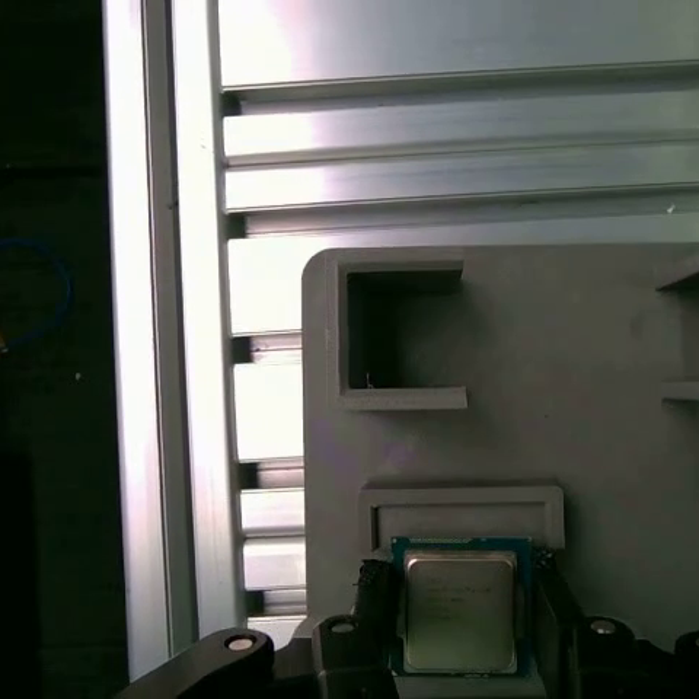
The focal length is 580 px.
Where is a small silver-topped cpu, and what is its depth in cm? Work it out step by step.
Location: (459, 590)
Edges: (405, 611), (514, 611)
Span in the image = 514 - 405 = 109 px
Physical span ≈ 2.8 cm
Distance = focal length * physical span / span in the image = 580 * 2.8 / 109 = 14.9 cm
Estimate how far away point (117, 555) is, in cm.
101.6
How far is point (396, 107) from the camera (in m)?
0.185
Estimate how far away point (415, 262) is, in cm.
13.9
